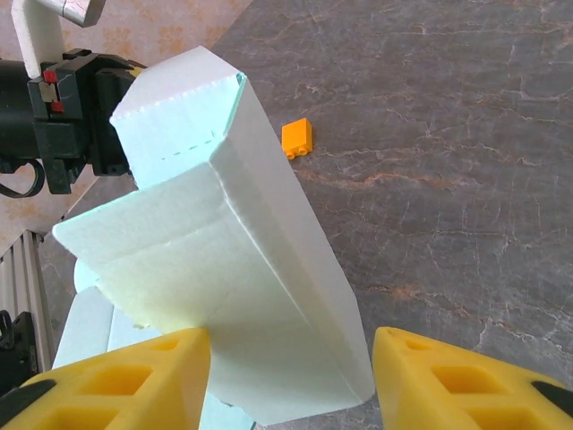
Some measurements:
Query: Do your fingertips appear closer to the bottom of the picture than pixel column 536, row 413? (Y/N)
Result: N.
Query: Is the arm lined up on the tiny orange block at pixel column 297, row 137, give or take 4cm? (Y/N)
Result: Y
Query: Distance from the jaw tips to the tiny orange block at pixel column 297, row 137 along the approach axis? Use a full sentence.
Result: Projected onto the approach axis, the distance from the fingertips to the tiny orange block at pixel column 297, row 137 comes to 12.6in.
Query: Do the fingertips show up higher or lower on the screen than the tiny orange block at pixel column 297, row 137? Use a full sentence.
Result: In the photo, the fingertips appear lower than the tiny orange block at pixel column 297, row 137.
